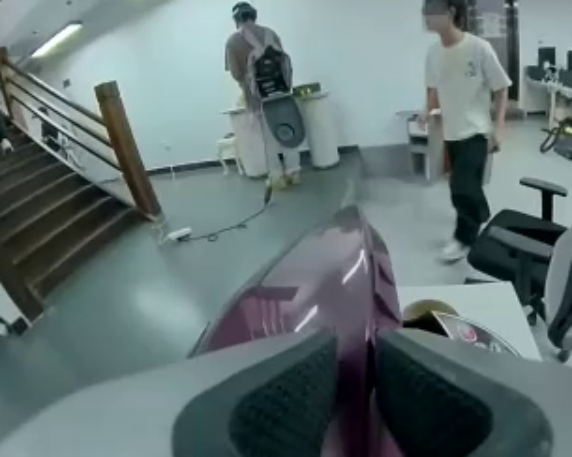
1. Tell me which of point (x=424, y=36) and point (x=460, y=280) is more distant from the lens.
point (x=424, y=36)
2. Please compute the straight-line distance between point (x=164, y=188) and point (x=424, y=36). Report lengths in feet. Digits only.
11.1
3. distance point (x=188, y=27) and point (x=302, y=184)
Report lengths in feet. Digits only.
7.7
